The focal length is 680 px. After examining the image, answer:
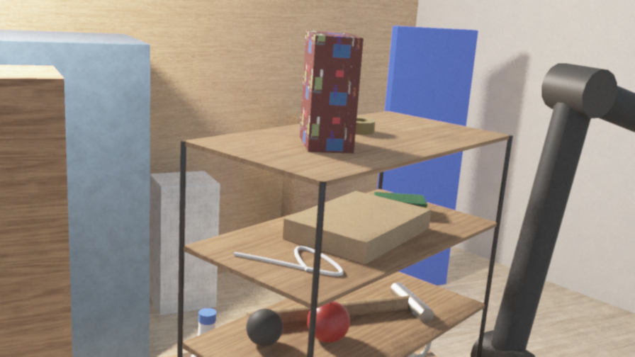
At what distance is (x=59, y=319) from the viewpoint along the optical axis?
7.134 feet

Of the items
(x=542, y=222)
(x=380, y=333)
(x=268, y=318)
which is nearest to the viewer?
(x=268, y=318)

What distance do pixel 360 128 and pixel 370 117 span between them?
17.0 centimetres

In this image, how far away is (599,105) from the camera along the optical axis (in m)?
1.174

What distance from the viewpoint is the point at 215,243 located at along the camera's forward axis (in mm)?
1015

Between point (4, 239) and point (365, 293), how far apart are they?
128.5cm

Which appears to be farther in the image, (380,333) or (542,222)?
(542,222)

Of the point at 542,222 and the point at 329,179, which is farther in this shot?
the point at 542,222

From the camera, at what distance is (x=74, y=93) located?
2731 millimetres

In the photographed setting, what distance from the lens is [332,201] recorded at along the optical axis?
114.2 centimetres

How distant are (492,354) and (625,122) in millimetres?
490

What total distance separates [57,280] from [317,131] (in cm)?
150.5

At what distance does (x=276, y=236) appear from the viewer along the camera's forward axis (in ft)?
3.475

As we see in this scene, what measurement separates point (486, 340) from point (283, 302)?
411 millimetres

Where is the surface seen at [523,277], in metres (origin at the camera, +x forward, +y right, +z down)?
(1.244, 0.375, 0.180)

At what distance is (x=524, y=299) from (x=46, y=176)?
1446mm

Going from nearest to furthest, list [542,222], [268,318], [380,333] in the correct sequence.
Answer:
[268,318] → [380,333] → [542,222]

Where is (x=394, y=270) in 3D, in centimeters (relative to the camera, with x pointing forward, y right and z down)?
(96.8, 10.9, 13.1)

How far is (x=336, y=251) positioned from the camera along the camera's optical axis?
0.997 m

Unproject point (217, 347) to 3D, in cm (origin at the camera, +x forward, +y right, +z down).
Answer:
(103.2, -15.2, 25.6)

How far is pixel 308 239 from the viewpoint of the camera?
1022 millimetres

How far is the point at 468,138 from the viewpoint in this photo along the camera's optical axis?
1111 mm
